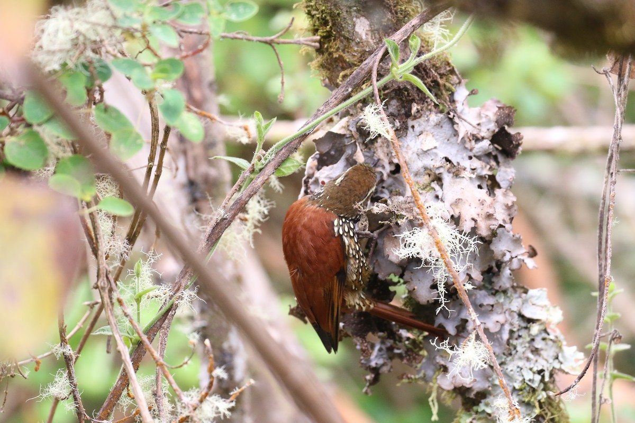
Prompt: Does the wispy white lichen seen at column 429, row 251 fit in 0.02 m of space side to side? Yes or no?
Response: No.

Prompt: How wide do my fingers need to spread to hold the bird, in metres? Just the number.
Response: 0.039

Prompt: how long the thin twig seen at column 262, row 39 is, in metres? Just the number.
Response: 0.068

